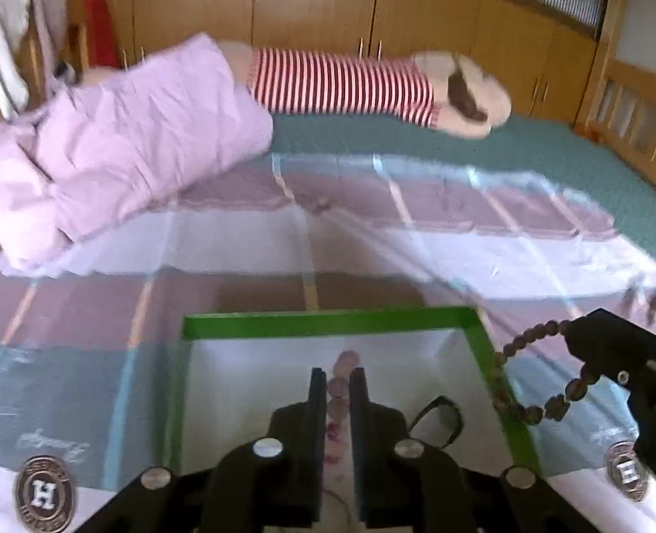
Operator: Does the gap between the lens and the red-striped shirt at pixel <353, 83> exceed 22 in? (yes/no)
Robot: Yes
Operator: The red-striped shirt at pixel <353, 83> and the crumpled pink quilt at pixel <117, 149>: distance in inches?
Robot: 26.1 in
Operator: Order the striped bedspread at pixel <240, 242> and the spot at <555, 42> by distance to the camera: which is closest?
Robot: The striped bedspread at pixel <240, 242>
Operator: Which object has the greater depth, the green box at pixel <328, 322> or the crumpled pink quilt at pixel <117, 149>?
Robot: The crumpled pink quilt
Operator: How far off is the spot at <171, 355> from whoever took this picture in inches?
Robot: 13.4 in
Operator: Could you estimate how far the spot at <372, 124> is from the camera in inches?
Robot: 35.0 in
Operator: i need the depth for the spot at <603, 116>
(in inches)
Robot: 46.4 in
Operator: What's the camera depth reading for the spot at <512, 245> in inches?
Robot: 21.1 in
